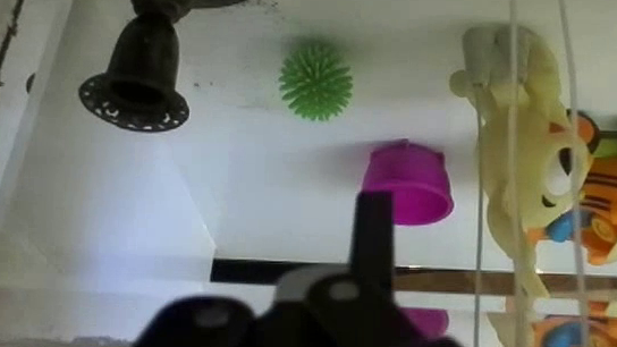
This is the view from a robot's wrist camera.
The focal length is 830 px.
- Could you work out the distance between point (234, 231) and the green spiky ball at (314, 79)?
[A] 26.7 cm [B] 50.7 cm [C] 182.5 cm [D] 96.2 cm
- [A] 26.7 cm
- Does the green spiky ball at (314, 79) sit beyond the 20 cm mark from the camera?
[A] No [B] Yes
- [B] Yes
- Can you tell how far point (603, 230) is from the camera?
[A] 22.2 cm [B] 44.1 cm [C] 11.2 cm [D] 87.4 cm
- [B] 44.1 cm
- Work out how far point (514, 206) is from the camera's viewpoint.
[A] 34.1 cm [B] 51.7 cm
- [A] 34.1 cm
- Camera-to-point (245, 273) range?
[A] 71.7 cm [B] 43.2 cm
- [A] 71.7 cm
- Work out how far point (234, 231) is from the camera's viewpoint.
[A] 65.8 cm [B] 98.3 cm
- [A] 65.8 cm
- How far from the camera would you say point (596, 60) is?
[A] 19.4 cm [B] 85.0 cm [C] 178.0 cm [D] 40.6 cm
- [D] 40.6 cm
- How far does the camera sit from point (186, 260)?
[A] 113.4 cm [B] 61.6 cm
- [B] 61.6 cm
